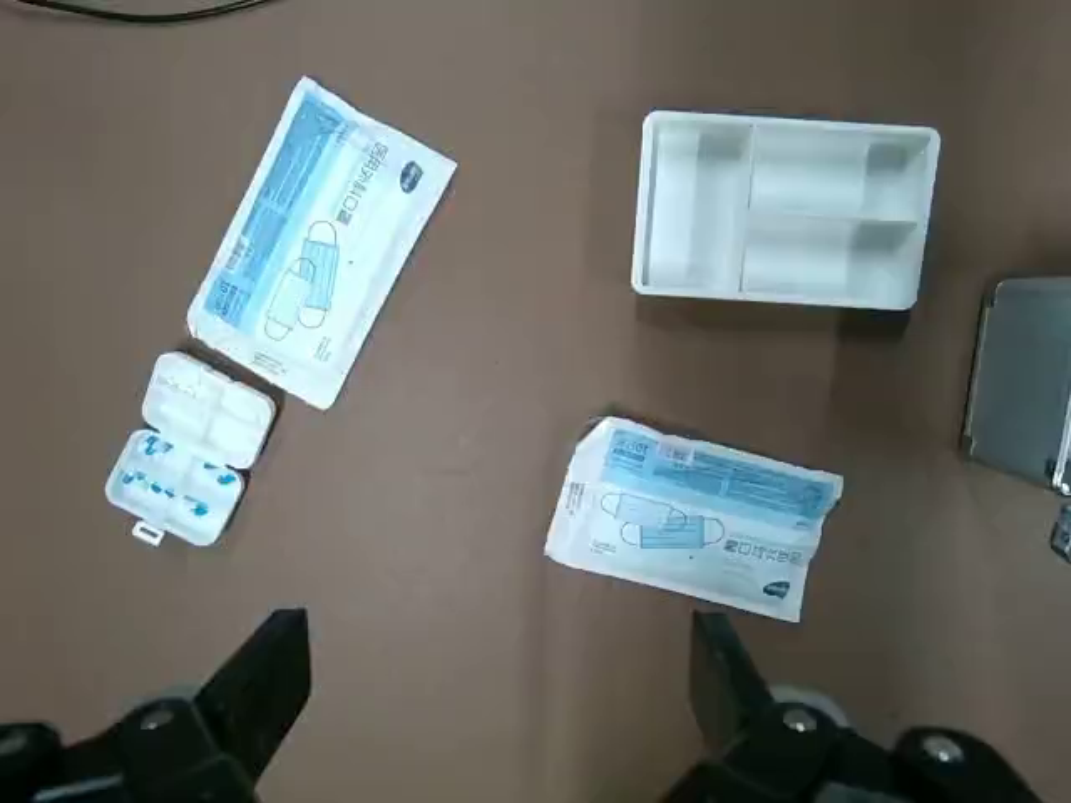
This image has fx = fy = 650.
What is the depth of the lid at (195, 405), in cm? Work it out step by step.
Actual size ~ 11.1 cm
Edges: (151, 383), (263, 439)
Apparent size = sqrt((263 - 151)**2 + (439 - 383)**2) = 125 px
Distance from the camera = focal length * actual size / apparent size = 650 * 11.1 / 125 = 57.7 cm
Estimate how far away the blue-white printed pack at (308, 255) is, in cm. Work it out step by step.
Actual size ~ 24.0 cm
Edges: (250, 367), (378, 122)
Apparent size = sqrt((378 - 250)**2 + (367 - 122)**2) = 276 px
Distance from the camera = focal length * actual size / apparent size = 650 * 24.0 / 276 = 56.5 cm
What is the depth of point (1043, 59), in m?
0.530
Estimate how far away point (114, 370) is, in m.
0.587
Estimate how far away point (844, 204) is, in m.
0.551
